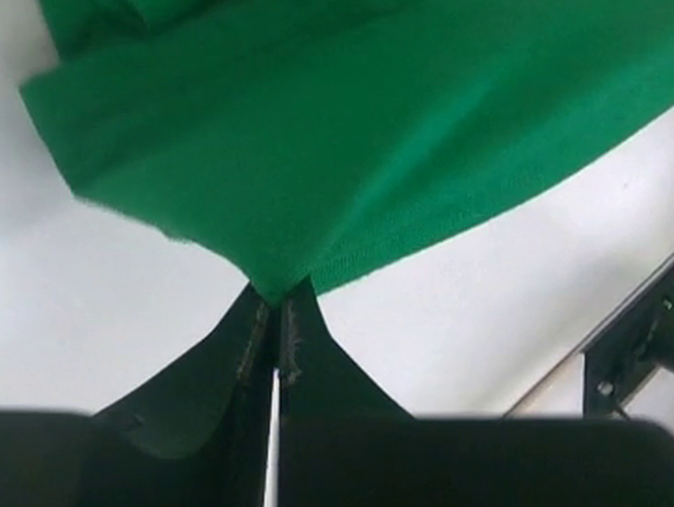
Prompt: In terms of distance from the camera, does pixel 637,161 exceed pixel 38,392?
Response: yep

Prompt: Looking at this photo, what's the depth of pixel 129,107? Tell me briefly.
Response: Maybe 238 mm.

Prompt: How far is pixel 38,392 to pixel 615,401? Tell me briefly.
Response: It's about 514 mm.

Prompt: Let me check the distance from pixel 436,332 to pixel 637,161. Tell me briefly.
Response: Somewhere around 208 mm.

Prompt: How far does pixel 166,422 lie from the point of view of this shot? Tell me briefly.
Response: That's 75 mm.

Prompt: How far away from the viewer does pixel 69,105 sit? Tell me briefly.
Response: 230 mm.

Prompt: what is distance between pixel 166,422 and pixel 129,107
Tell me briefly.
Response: Best guess: 184 mm.

